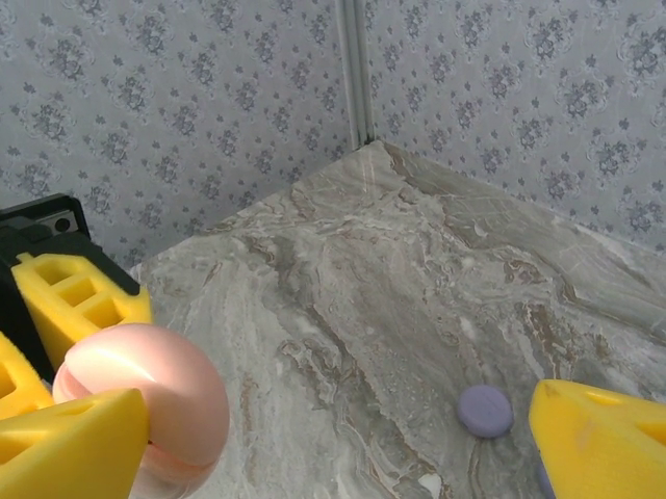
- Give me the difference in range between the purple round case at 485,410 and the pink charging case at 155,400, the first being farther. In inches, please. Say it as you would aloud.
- eleven inches
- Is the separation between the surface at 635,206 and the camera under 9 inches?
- no
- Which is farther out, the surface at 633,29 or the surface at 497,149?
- the surface at 497,149
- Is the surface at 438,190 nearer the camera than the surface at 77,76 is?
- no
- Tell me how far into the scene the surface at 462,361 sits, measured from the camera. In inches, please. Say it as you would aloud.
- eighteen inches
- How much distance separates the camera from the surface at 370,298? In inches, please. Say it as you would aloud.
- twenty-one inches
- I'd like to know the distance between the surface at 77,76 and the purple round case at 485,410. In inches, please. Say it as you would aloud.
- twenty-six inches
